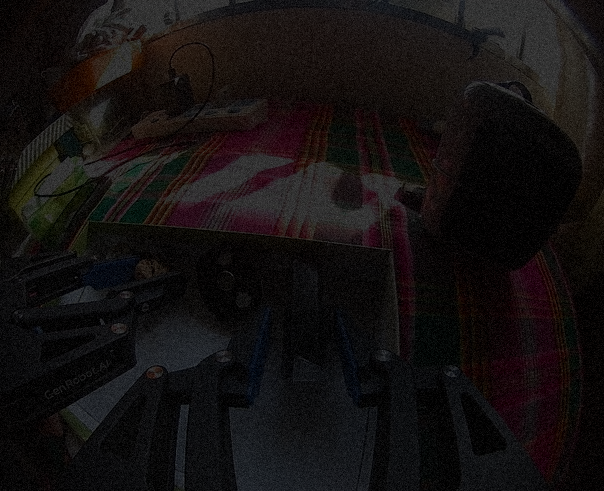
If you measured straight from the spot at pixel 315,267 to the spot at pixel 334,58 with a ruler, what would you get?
about 39.2 cm
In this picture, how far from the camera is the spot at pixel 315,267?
about 12.4 cm
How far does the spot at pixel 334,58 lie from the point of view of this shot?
about 29.7 cm
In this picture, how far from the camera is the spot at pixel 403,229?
about 17.7 cm
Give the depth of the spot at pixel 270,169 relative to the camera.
about 22.1 cm
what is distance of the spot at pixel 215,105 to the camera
about 28.7 cm
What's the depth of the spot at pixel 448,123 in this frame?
about 11.3 cm
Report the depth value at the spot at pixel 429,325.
about 13.0 cm
